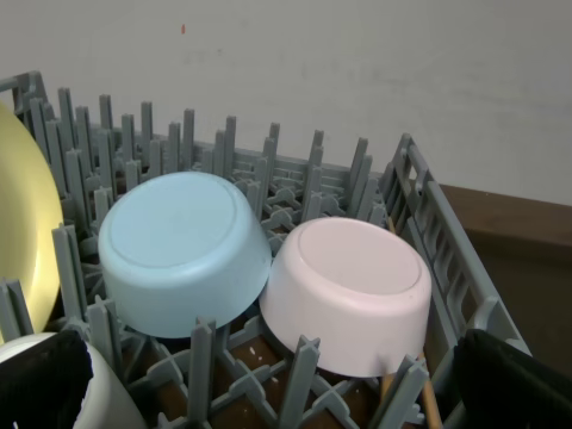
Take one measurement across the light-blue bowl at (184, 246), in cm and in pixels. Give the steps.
Physical size ≈ 10.0 cm
Edge pixels: (104, 280), (260, 227)
Apparent size = √((260 − 104)² + (280 − 227)²) = 165 px
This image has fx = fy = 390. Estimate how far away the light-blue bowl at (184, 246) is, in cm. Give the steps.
Depth = focal length × physical size ÷ apparent size = 390 × 10.0 ÷ 165 = 23.6 cm
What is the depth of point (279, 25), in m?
0.526
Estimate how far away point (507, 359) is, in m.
0.075
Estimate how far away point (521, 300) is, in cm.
37.9
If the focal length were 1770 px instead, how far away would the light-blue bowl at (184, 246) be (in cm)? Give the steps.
Depth = focal length × physical size ÷ apparent size = 1770 × 10.0 ÷ 165 = 107.3 cm
